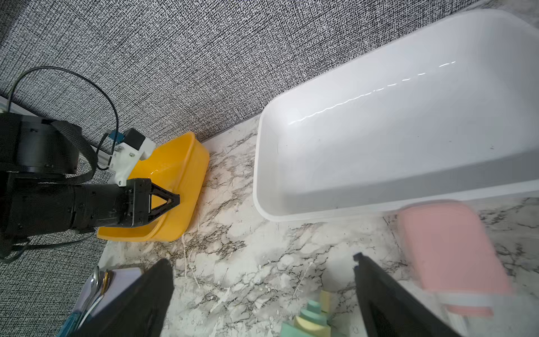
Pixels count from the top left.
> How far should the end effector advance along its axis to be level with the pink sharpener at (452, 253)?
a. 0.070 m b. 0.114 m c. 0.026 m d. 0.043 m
d
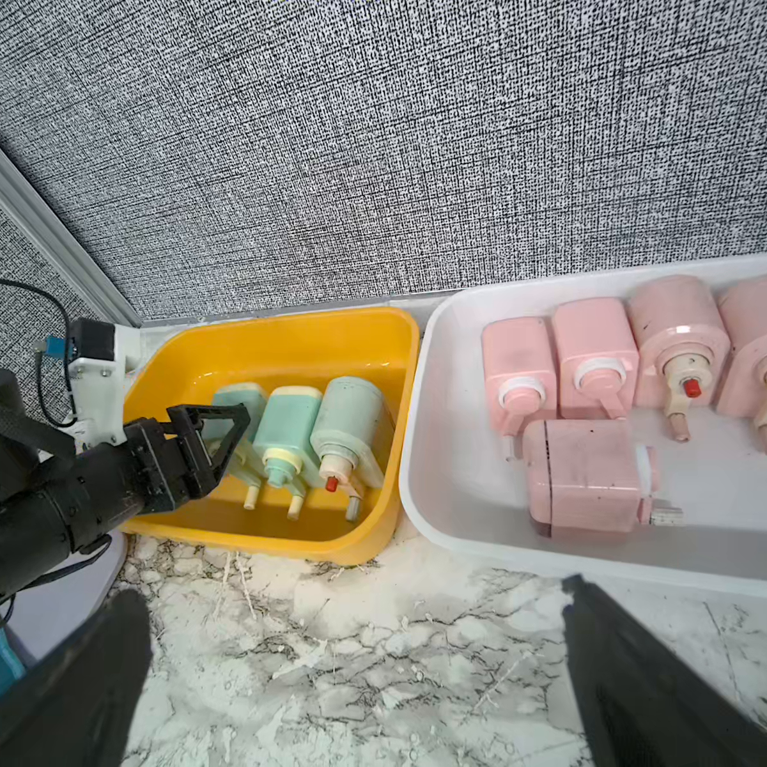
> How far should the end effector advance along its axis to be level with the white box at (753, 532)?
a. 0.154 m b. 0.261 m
a
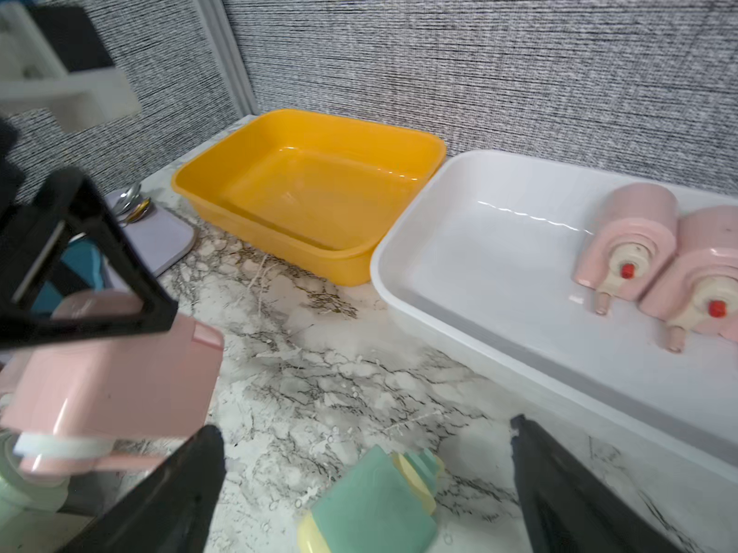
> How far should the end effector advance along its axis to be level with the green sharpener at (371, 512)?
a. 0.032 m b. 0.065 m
a
